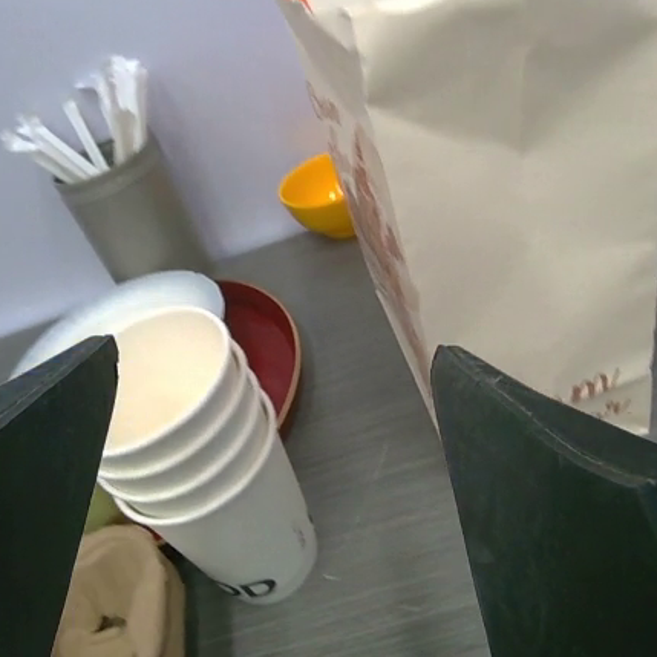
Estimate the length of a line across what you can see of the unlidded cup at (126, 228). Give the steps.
Real size ≈ 10.1 cm
Opposite edges: (92, 246), (180, 202)
Size in pixels = sqrt((180 - 92)^2 + (246 - 202)^2) = 98 px
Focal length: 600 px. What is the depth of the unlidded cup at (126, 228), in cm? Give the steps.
Distance from the camera = focal length * real size / size in pixels = 600 * 10.1 / 98 = 61.8 cm
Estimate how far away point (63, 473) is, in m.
0.12
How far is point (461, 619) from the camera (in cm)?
29.1
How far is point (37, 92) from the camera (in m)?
0.59
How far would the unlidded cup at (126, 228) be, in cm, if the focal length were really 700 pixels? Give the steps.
Distance from the camera = focal length * real size / size in pixels = 700 * 10.1 / 98 = 72.1 cm
